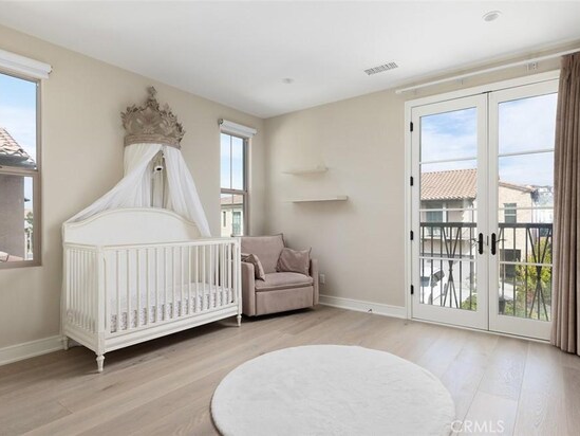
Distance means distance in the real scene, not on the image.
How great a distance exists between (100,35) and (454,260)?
379 centimetres

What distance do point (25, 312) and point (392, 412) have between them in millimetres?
2858

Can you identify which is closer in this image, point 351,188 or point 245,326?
point 245,326

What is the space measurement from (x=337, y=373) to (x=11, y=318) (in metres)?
2.55

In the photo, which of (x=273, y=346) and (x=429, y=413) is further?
(x=273, y=346)

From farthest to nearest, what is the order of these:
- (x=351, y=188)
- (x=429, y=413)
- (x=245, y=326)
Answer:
(x=351, y=188) > (x=245, y=326) > (x=429, y=413)

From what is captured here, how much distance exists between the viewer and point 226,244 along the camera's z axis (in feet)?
11.2

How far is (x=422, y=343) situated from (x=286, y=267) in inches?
73.3

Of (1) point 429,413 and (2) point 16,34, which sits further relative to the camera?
(2) point 16,34

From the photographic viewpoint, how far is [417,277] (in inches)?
140

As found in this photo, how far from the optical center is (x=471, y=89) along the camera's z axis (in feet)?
10.4

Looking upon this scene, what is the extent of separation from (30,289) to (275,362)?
2.08 meters

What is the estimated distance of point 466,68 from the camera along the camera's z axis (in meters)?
3.21

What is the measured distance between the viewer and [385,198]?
3.77m

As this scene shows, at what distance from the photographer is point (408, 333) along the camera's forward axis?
309cm

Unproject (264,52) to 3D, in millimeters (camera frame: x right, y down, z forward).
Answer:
(-221, -1475, 2971)

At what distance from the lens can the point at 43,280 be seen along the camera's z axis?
2847mm

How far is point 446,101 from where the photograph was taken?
3.35 m

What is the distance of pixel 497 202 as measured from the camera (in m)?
3.05

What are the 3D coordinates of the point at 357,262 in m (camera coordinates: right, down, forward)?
(0.83, 0.55, 4.00)

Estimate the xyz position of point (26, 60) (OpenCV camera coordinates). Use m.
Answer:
(-2.08, -1.24, 2.71)

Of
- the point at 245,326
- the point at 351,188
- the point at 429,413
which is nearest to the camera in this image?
the point at 429,413

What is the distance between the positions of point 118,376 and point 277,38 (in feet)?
9.24
